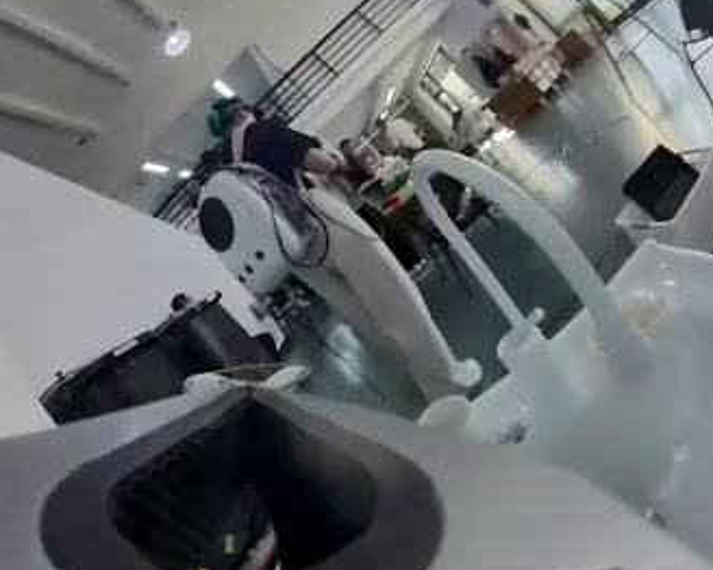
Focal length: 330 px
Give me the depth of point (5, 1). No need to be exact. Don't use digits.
One hundred fifty-nine centimetres.
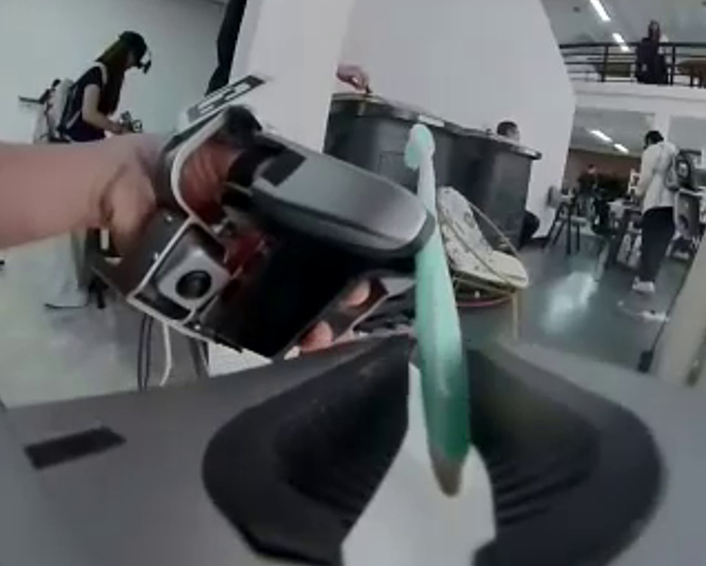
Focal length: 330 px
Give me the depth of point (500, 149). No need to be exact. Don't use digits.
One hundred forty-six centimetres.
